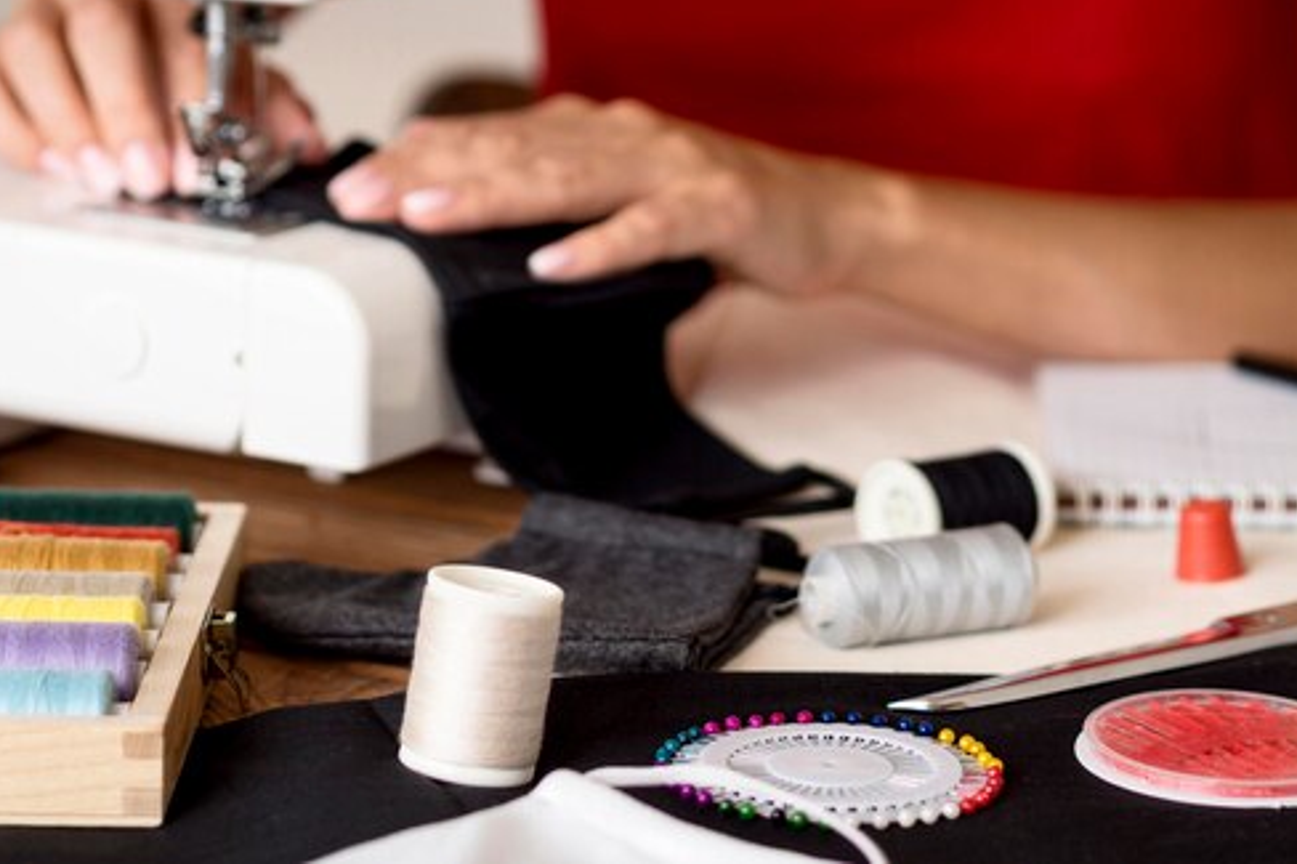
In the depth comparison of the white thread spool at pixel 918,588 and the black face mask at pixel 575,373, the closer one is the white thread spool.
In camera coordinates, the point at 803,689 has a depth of 103.8 centimetres.
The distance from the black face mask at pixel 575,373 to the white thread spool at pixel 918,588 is 20.5 centimetres.
